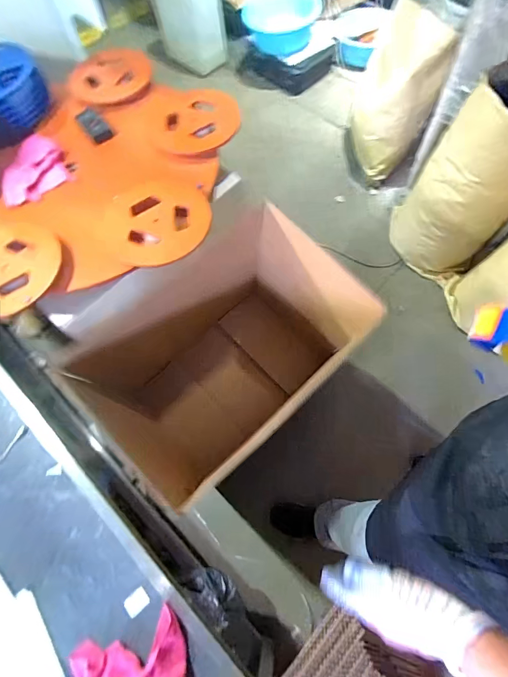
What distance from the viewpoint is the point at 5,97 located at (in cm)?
106.0

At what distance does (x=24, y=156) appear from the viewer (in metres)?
1.038

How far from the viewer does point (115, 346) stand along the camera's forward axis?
105.6cm

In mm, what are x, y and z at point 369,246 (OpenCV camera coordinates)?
(510, -402, 1561)

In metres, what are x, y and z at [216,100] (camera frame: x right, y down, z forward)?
(-0.112, -0.720, 1.093)

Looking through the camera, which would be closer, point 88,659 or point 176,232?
point 88,659

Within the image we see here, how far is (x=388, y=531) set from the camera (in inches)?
26.07

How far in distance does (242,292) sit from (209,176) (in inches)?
14.30

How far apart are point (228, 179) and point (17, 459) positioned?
3.033 ft

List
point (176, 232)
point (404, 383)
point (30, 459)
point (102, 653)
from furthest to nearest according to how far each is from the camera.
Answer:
point (404, 383)
point (176, 232)
point (30, 459)
point (102, 653)

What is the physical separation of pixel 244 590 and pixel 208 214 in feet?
3.500

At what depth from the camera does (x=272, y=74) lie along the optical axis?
1803mm

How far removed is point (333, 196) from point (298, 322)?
25.28 inches

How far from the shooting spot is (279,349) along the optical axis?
125.4 centimetres

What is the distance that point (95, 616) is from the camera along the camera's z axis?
25.39 inches

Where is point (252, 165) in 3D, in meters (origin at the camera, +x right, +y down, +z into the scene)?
(-0.005, -0.835, 1.735)

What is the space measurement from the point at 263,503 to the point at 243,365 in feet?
1.436

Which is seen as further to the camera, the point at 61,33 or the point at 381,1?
the point at 381,1

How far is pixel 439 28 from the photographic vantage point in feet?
3.604

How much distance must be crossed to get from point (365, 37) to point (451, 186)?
3.914ft

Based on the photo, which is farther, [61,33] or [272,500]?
[61,33]

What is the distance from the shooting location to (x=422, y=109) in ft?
4.215

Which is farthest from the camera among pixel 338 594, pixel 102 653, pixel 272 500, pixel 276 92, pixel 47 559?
pixel 276 92
